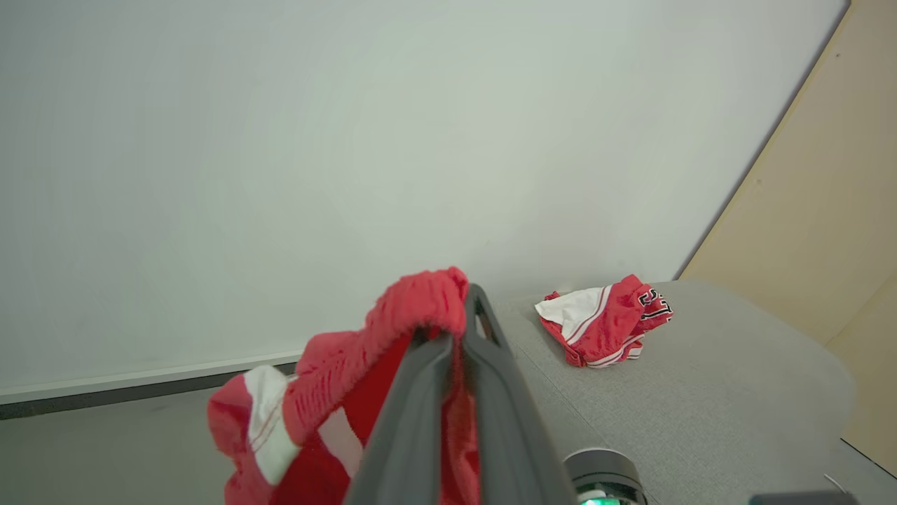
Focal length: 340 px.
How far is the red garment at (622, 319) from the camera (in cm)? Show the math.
Physical size ≈ 19.6 cm
Endpoints: (552, 335), (670, 309)
Size in the image = √((670 − 552)² + (335 − 309)²) = 121 px
Distance from the camera = focal length × physical size / size in the image = 340 × 19.6 / 121 = 55.1 cm
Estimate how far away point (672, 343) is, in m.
0.67
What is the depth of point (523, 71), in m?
0.69
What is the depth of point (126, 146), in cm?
45.4
